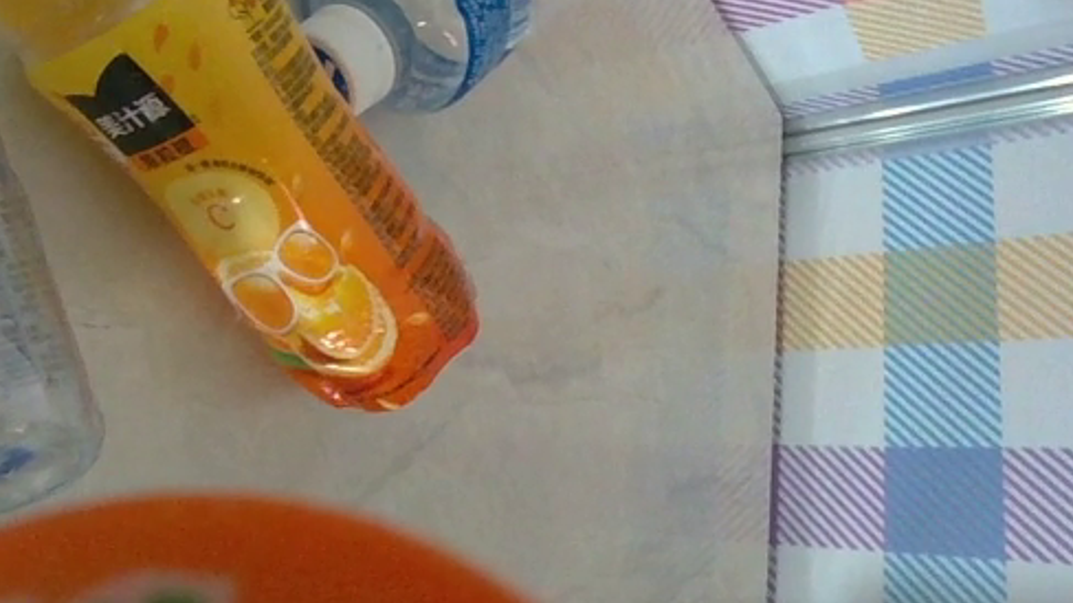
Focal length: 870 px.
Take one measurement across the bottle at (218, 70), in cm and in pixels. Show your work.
True size ≈ 5.4 cm
Endpoints: (101, 145), (296, 22)
Apparent size = √((296 − 101)² + (145 − 22)²) = 231 px
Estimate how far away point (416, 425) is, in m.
0.333
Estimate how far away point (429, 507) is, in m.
0.337
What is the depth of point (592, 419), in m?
0.453
